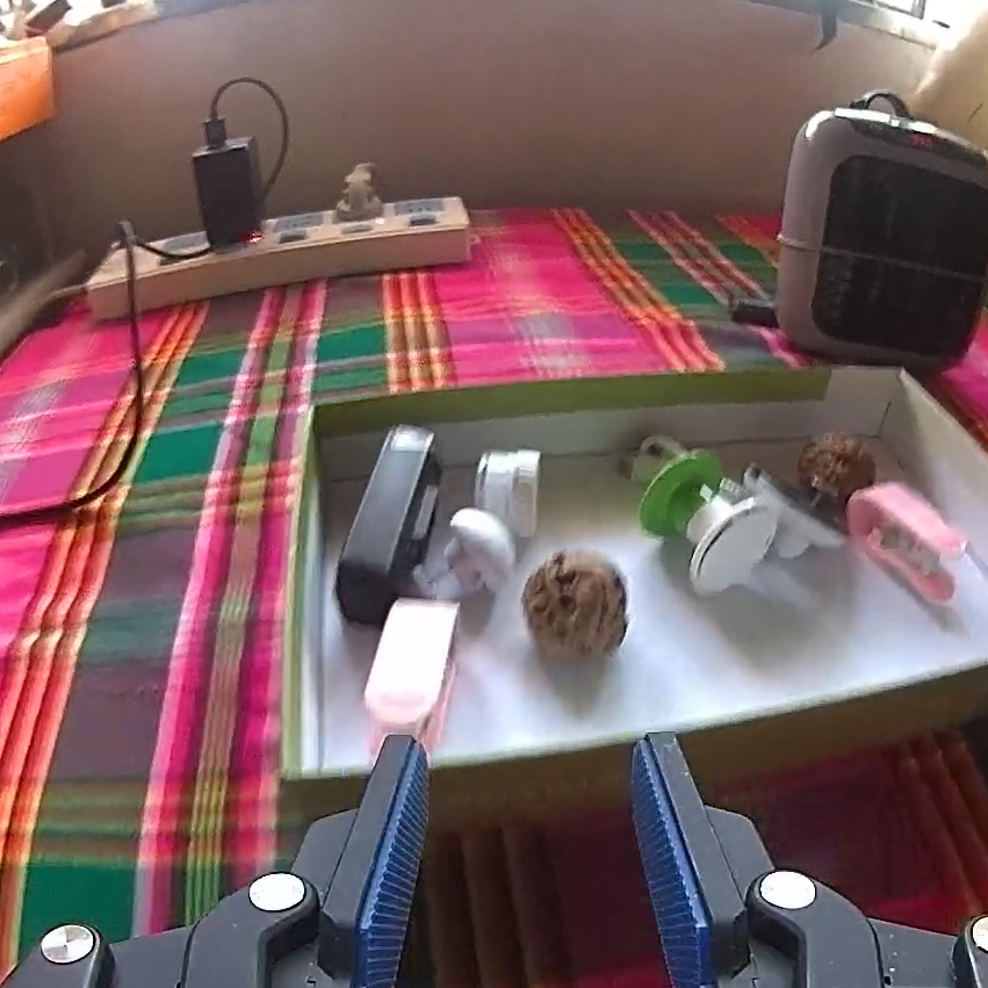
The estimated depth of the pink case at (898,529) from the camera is 22.0 cm.
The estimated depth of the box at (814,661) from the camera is 20.4 cm.
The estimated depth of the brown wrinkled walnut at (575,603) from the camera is 19.0 cm.
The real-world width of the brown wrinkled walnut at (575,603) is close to 2.8 cm.
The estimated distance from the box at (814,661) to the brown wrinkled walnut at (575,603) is 7.8 cm.
